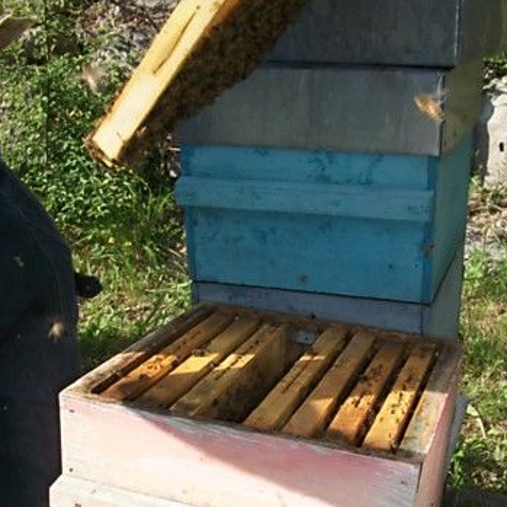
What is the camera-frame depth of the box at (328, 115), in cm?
124.0
